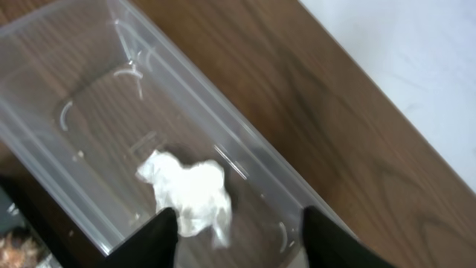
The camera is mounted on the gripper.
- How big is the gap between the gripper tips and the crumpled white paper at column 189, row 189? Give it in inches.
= 6.4
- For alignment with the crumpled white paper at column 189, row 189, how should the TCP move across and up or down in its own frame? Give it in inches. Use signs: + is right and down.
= -2.0, 3.4
